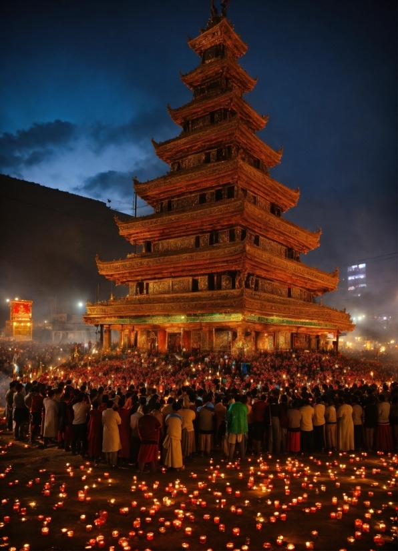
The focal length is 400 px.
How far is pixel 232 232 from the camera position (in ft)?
94.4

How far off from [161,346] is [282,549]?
24517 millimetres

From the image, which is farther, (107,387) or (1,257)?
(1,257)

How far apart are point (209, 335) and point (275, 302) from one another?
5.14m

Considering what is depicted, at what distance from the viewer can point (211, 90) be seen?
112 feet

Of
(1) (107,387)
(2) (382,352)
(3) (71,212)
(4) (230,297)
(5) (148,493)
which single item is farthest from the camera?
(3) (71,212)

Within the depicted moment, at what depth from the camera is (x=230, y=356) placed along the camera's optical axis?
2302 cm

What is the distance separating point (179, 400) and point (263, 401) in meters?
2.24

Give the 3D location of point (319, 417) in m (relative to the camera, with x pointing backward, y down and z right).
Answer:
(-10.53, 3.76, 3.19)

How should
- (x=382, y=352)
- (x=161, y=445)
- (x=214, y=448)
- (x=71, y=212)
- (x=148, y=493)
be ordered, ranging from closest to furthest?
1. (x=148, y=493)
2. (x=161, y=445)
3. (x=214, y=448)
4. (x=382, y=352)
5. (x=71, y=212)

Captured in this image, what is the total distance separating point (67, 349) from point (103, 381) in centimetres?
1795

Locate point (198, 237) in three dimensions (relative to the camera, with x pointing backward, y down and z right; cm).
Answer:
(-3064, -291, -3)

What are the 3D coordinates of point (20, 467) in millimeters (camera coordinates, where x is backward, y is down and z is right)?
(-9453, 4583, -4249)

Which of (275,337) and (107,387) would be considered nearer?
(107,387)

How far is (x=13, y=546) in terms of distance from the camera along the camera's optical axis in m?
5.85

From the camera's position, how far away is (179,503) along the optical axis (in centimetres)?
734

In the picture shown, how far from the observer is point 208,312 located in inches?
1027

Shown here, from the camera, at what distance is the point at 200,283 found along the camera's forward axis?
96.7 ft

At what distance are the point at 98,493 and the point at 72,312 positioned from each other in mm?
54068

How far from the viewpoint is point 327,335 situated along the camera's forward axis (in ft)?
125

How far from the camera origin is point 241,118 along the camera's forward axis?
33.8 meters

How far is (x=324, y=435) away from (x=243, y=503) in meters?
4.24

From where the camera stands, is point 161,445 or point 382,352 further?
point 382,352
